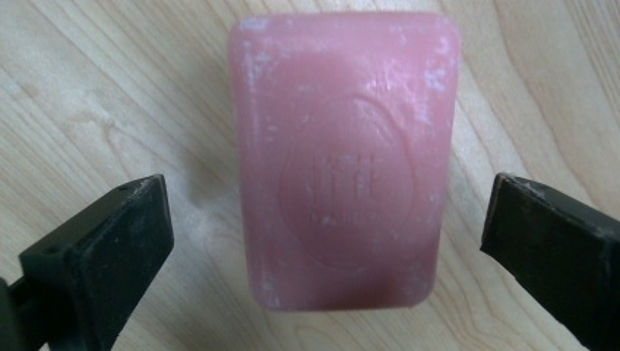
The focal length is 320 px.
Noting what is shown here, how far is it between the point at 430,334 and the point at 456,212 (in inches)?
2.08

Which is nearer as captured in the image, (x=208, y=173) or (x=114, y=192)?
(x=114, y=192)

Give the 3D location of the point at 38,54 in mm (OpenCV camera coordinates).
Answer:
(-79, -35, 92)

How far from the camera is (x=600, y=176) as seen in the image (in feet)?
0.359

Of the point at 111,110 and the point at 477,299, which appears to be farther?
the point at 477,299

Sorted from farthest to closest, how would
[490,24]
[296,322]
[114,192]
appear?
[296,322] → [490,24] → [114,192]

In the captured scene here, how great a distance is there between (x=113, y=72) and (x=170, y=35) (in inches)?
0.81

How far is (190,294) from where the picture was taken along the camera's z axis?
0.117 metres

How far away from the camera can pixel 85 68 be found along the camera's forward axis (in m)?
0.094

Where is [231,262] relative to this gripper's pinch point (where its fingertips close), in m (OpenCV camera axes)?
(-0.037, 0.025, 0.001)

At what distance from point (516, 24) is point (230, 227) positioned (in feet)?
0.363

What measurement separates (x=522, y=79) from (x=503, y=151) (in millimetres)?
23

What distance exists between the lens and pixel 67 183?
10.3cm

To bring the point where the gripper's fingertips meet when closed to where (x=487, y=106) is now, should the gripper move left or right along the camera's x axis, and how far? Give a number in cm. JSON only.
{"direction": "right", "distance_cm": 4.8}

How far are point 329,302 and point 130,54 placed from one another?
3.56 inches

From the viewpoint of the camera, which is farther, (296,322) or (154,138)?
(296,322)

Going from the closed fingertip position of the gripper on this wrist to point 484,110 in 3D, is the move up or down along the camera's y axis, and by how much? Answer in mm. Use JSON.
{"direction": "up", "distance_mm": 27}

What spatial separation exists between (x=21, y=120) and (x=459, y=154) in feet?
0.456

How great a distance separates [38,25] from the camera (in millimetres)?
90

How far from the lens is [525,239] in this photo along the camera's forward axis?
0.243ft

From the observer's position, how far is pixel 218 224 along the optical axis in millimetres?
109

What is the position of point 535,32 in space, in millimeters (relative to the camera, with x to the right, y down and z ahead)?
(68, -43, 95)

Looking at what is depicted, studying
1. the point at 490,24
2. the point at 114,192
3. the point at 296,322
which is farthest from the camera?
the point at 296,322

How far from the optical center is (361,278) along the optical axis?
0.261ft

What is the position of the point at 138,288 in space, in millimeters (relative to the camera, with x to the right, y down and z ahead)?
(-40, 26, 73)

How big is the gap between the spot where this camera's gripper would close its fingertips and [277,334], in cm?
6.0

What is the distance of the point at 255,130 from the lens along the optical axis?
0.224ft
